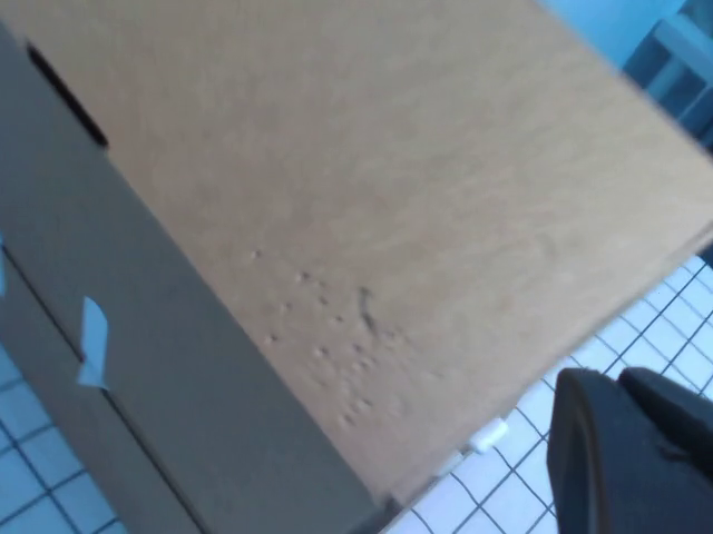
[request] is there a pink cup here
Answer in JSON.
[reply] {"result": false}
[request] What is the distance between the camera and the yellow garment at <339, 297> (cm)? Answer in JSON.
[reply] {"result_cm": null}
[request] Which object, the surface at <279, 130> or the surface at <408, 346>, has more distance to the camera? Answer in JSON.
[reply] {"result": "surface at <279, 130>"}
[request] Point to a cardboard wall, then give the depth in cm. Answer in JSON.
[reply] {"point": [368, 223], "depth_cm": 22.2}
